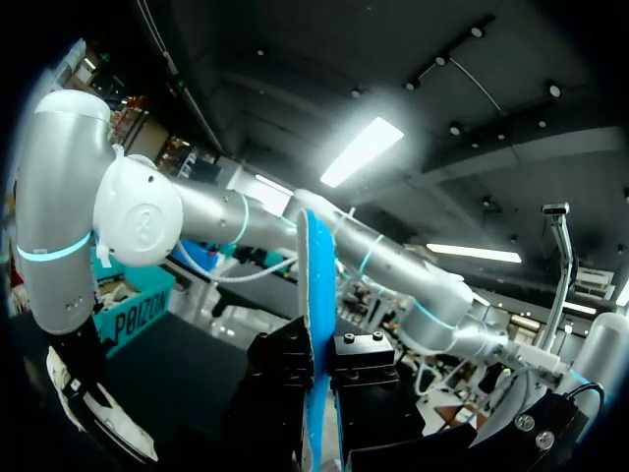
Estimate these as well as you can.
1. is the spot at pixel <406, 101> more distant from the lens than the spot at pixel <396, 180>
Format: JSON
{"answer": false}
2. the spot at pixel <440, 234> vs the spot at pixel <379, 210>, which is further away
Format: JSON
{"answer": "spot at pixel <379, 210>"}
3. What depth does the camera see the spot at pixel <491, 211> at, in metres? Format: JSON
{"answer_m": 2.43}
